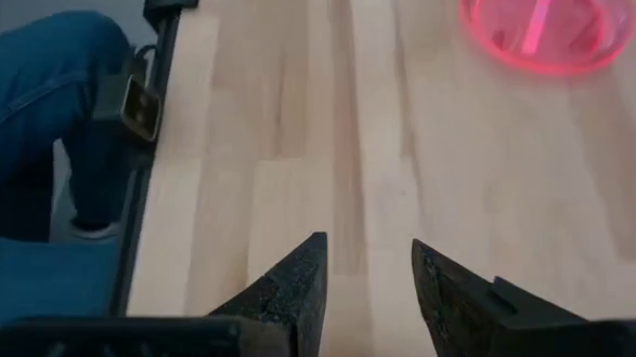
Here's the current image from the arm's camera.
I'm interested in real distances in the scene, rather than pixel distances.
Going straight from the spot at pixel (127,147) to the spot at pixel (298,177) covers 15.4 cm.
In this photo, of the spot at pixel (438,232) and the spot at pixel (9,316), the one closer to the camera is the spot at pixel (438,232).
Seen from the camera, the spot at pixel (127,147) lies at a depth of 31.5 cm.
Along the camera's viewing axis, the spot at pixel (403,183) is 28.7 cm out.
